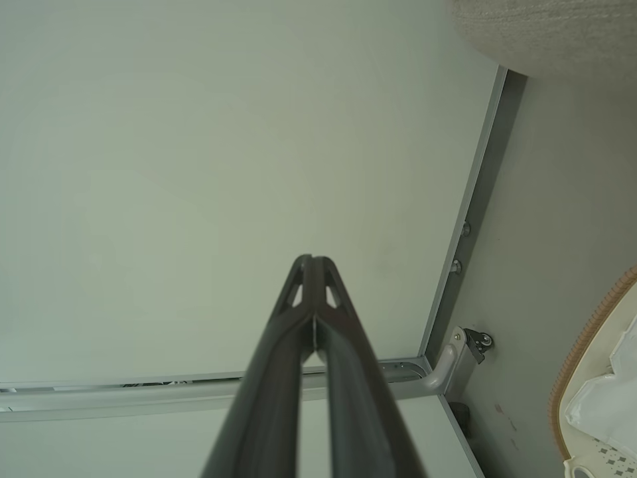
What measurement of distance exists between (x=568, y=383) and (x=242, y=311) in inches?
24.78

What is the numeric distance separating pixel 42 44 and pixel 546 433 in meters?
1.101

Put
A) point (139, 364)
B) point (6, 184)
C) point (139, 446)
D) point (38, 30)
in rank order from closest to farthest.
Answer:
point (38, 30) → point (6, 184) → point (139, 446) → point (139, 364)

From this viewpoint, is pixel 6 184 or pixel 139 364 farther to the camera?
pixel 139 364

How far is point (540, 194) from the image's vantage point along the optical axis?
61.0cm

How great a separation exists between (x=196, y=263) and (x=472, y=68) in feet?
2.197

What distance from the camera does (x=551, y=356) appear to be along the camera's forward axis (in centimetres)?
59.4

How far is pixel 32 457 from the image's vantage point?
61.3cm

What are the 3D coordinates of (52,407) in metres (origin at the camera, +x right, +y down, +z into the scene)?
(-0.628, 0.398, 0.712)

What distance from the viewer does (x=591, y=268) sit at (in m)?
0.515

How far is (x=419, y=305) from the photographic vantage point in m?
0.863

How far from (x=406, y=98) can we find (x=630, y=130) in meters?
0.328

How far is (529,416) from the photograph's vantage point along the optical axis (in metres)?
0.647

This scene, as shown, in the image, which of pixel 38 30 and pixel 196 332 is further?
pixel 196 332

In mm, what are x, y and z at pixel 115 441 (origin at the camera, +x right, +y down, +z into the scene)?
(-436, 438, 663)

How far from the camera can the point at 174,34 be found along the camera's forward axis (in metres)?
0.503

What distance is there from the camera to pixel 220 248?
0.700 m

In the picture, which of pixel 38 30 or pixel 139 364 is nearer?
pixel 38 30

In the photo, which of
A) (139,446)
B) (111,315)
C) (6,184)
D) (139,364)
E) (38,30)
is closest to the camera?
(38,30)

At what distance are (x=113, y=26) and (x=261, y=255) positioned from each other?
1.594 ft

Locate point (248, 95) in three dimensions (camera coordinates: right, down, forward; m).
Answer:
(-0.123, -0.253, 0.563)

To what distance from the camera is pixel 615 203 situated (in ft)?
1.555

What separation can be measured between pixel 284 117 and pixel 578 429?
0.624 meters
